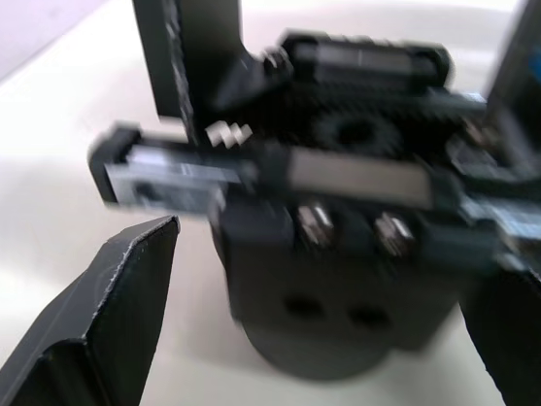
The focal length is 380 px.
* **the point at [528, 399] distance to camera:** 2.6 inches.
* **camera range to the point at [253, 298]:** 2.9 inches.
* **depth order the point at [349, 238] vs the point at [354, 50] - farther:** The point at [354, 50].
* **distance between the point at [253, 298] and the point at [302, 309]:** 0.4 inches.
